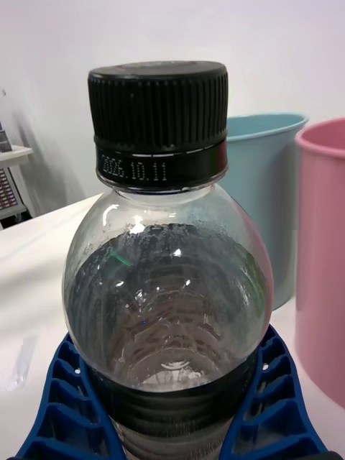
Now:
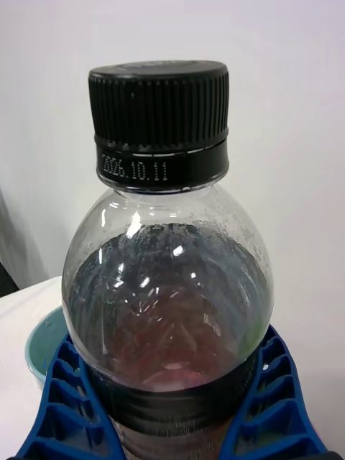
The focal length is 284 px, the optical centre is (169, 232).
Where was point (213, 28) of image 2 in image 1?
out of view
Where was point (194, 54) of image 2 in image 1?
out of view
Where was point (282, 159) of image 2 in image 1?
out of view
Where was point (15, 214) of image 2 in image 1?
[52, 154]
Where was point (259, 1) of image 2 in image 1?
out of view
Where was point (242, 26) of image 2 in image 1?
out of view
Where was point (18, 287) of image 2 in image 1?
hidden
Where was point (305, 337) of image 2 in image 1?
out of view
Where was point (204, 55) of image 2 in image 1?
out of view
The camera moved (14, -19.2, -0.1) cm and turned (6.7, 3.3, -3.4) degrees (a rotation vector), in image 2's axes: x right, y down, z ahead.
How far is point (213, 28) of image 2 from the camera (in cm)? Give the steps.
Same point in image 1: out of view, so can't triangulate
Depth ≈ 33.2 cm
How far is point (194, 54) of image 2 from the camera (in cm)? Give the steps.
Same point in image 1: out of view, so can't triangulate
Depth ≈ 36.3 cm
